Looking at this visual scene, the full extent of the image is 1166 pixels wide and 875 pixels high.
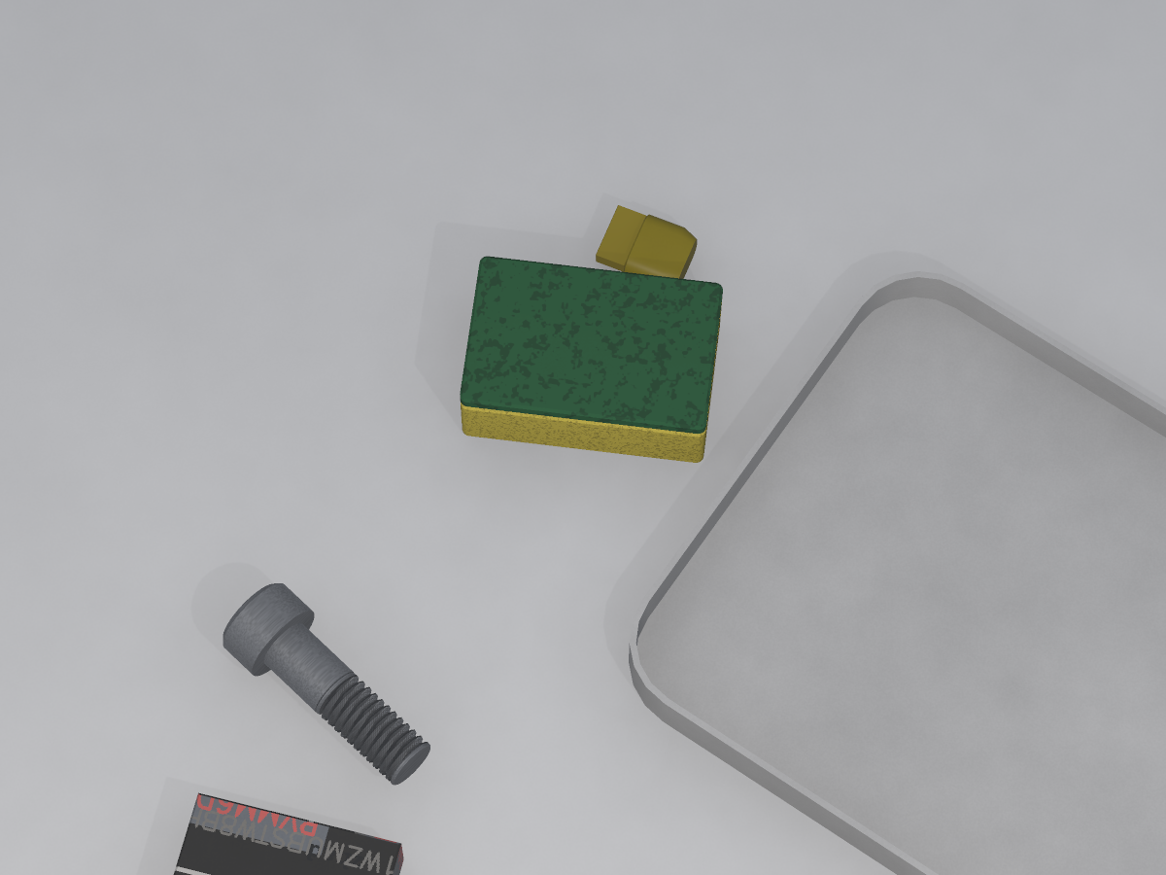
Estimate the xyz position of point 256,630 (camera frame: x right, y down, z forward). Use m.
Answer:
(-0.115, 0.068, 1.395)

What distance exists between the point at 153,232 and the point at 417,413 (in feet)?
0.41

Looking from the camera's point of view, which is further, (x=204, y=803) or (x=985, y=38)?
(x=985, y=38)

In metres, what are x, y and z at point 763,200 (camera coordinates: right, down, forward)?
(0.068, -0.089, 1.490)

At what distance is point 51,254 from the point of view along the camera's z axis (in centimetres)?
148.1

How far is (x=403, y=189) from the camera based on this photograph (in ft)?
4.89

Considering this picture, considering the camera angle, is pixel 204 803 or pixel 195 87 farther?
pixel 195 87

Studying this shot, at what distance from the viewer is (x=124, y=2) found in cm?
152.0

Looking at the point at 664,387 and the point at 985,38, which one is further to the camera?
the point at 985,38

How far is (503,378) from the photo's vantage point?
142.4cm

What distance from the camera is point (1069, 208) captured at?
148.9 centimetres

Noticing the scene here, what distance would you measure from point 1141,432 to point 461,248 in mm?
261

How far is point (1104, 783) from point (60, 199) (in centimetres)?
44.4

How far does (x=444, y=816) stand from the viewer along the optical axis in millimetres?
1401

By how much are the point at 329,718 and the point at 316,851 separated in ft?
0.16

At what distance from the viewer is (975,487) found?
1.44 metres

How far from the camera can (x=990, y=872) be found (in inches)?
54.74
